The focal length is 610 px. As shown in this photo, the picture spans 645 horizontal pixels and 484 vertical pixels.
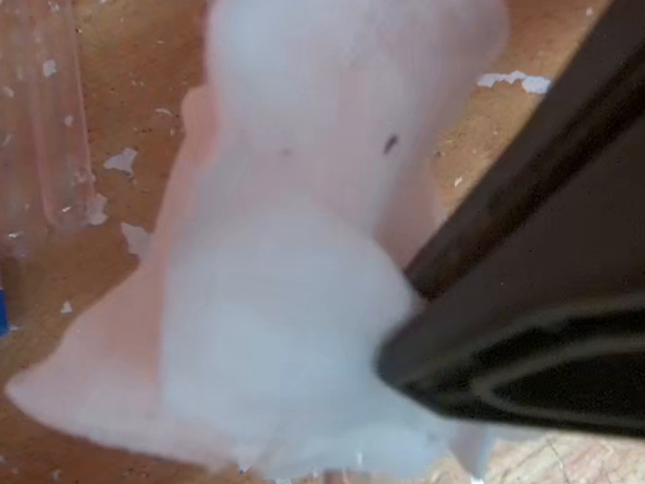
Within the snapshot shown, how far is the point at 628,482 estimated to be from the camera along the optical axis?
0.18 m

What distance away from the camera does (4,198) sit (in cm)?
18.5

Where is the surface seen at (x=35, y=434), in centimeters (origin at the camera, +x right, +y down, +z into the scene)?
(-7.7, 4.9, 17.3)

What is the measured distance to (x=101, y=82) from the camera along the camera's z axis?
0.19 m

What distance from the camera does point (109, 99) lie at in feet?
0.64

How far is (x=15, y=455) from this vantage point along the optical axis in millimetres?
172

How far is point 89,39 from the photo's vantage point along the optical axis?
0.20 m

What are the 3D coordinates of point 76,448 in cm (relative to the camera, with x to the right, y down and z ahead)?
(-6.6, 5.3, 17.3)

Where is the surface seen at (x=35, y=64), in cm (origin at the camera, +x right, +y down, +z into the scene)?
(-8.5, -5.0, 19.4)

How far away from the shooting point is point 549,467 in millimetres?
181

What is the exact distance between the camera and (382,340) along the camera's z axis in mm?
92

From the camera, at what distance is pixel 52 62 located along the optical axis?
0.19 meters
